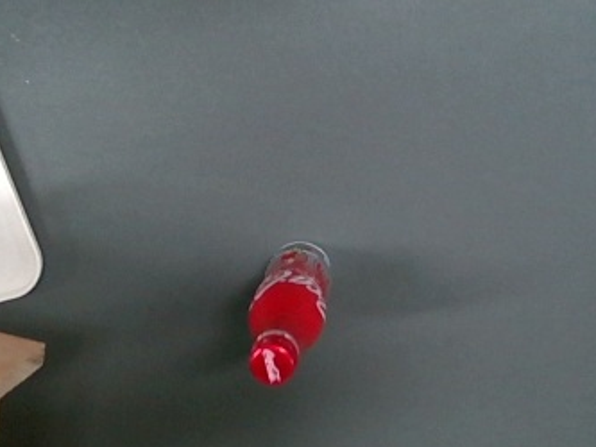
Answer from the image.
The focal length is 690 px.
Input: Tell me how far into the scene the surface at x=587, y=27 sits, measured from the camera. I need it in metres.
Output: 0.519 metres
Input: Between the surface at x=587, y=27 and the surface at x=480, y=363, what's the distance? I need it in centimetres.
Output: 28.6 centimetres
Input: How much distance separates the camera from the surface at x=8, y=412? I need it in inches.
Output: 25.2 inches
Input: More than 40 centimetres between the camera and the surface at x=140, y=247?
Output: Yes
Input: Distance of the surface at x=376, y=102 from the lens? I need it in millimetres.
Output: 547 millimetres
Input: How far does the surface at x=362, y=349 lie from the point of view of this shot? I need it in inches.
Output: 23.4 inches
